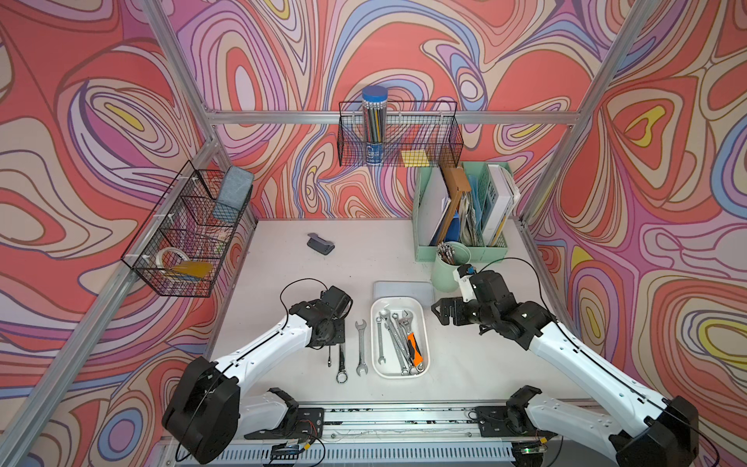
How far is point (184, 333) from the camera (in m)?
0.83
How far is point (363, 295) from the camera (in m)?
0.99
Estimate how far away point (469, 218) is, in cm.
94.2
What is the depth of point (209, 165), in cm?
89.8
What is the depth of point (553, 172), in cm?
104.2
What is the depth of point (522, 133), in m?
0.97
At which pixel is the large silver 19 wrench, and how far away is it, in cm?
(385, 315), 93.7 cm
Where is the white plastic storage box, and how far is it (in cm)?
(419, 308), 89.2 cm
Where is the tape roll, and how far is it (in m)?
(158, 258), 0.668 m
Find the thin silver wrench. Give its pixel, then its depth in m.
(378, 319), 0.930 m
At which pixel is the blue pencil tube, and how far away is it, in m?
(374, 123), 0.770 m
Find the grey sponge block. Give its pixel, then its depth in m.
(237, 183), 0.823 m
